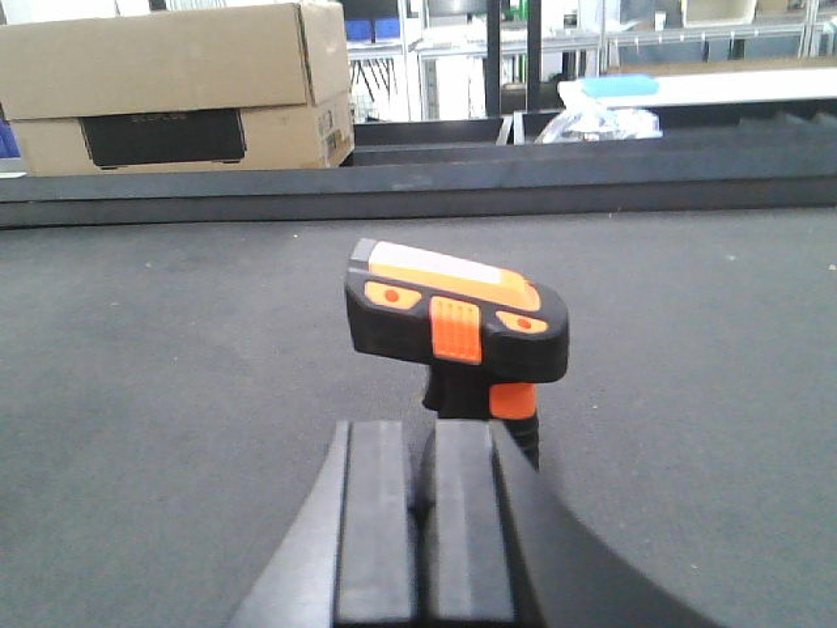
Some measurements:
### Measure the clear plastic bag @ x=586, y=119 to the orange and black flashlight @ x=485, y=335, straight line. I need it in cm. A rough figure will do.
Around 150cm

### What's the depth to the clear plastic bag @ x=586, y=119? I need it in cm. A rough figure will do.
Around 164cm

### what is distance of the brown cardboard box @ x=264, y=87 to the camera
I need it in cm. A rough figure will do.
Around 92cm

